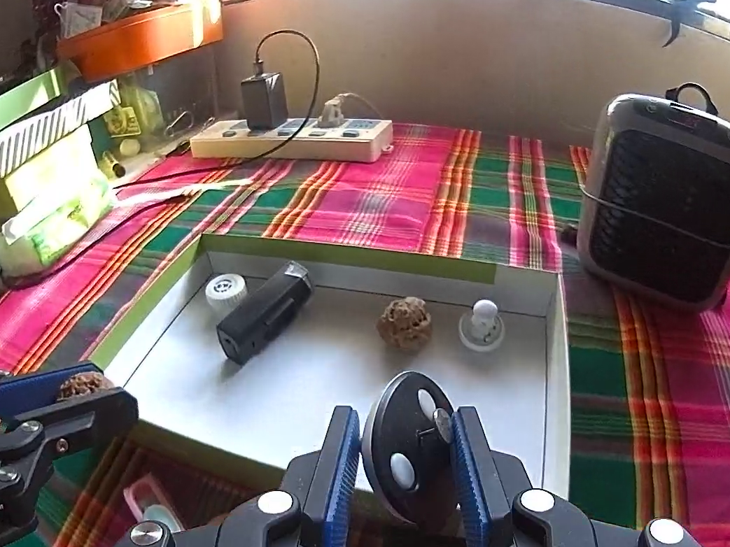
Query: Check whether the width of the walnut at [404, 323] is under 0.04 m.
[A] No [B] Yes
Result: [B]
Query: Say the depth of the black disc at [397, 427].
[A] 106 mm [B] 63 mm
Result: [A]
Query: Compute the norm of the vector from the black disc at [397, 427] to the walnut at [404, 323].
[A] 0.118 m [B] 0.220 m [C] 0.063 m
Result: [A]
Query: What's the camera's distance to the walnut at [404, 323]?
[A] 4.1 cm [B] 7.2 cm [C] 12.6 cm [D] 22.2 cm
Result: [D]
